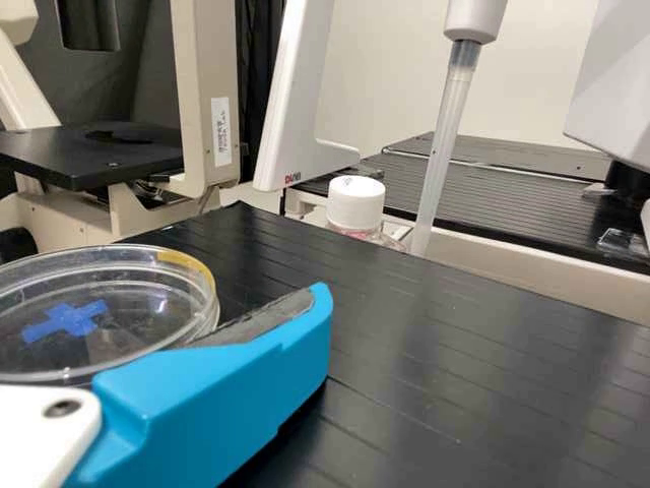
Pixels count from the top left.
Looking through the camera, the spot at <27, 191> is about 515 mm away.
The extra depth of the spot at <310, 101> over the spot at <241, 251> is 105 mm.
Of the spot at <595, 367> and the spot at <472, 286>, the one farther from the camera is the spot at <472, 286>.
